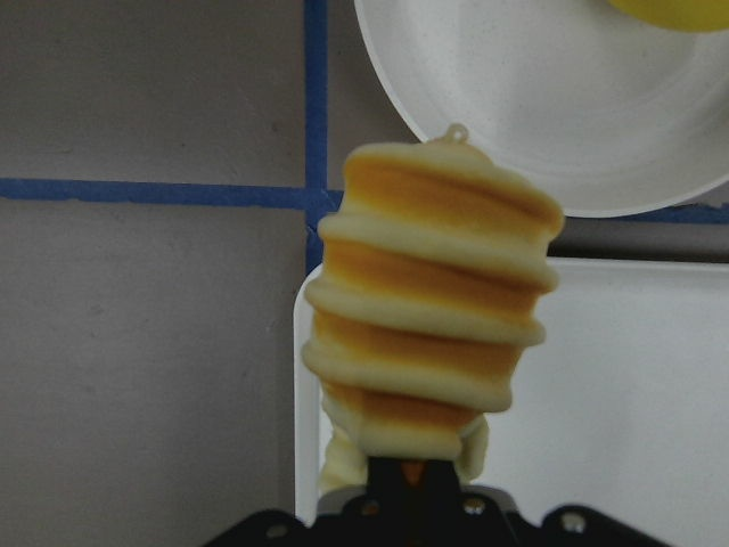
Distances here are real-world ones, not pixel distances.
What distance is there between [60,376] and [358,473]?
21.1 centimetres

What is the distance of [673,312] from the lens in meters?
0.250

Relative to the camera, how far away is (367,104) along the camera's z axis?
23.3cm

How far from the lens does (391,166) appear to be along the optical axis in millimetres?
125

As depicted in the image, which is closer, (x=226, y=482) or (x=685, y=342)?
(x=685, y=342)

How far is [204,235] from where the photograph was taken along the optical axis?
25.2 centimetres

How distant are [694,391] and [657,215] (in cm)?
9.1

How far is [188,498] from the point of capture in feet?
0.965

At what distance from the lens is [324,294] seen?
0.428 ft

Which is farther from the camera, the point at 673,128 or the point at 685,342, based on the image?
the point at 685,342

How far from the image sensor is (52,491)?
0.974ft

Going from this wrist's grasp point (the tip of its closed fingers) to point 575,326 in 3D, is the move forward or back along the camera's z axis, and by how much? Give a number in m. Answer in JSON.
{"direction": "forward", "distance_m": 0.094}

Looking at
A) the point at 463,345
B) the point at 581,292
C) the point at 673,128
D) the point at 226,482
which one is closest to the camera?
the point at 463,345

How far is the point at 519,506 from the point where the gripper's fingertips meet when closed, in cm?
15.5

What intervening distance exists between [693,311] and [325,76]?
202mm

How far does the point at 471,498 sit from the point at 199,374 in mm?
191

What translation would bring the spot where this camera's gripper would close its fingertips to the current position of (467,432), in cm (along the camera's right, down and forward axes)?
(1.3, -1.8, -2.7)

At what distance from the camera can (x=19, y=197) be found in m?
0.251

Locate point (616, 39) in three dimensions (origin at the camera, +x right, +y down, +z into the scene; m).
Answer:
(0.102, -0.096, 0.215)

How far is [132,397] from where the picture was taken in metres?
0.278

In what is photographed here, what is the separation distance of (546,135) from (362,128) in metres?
0.079

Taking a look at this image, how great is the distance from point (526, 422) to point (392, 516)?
0.176 metres

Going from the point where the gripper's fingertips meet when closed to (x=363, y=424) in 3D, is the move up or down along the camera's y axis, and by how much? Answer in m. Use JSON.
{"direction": "up", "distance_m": 0.022}

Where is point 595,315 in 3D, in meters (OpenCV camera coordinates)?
(0.109, 0.019, 0.252)

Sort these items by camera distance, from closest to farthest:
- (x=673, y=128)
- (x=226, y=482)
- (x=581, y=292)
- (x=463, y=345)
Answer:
(x=463, y=345) < (x=673, y=128) < (x=581, y=292) < (x=226, y=482)

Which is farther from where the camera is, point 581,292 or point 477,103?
point 581,292

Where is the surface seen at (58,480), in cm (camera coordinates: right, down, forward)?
(-17.2, 11.5, 29.5)
